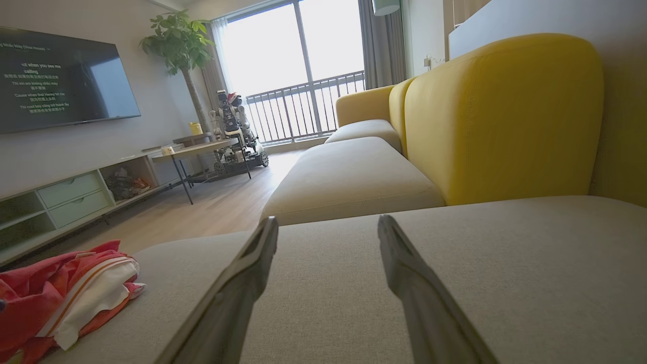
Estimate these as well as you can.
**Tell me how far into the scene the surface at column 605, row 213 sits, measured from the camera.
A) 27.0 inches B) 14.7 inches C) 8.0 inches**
B) 14.7 inches

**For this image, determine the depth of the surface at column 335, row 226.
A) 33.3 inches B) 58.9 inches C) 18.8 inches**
C) 18.8 inches

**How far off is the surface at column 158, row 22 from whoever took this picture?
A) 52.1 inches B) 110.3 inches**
B) 110.3 inches

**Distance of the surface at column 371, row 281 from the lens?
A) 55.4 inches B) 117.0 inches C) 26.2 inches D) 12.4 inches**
D) 12.4 inches

